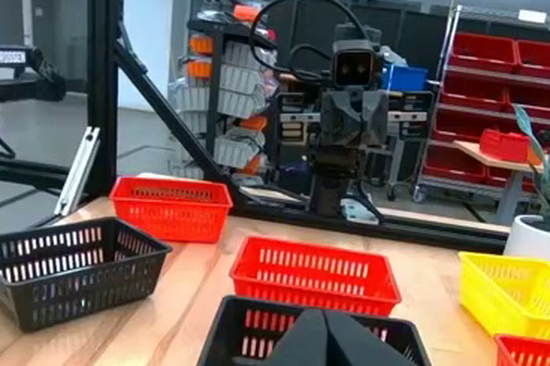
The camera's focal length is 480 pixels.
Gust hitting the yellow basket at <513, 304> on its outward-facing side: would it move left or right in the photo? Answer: Left.
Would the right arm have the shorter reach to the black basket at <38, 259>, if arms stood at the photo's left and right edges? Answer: No.
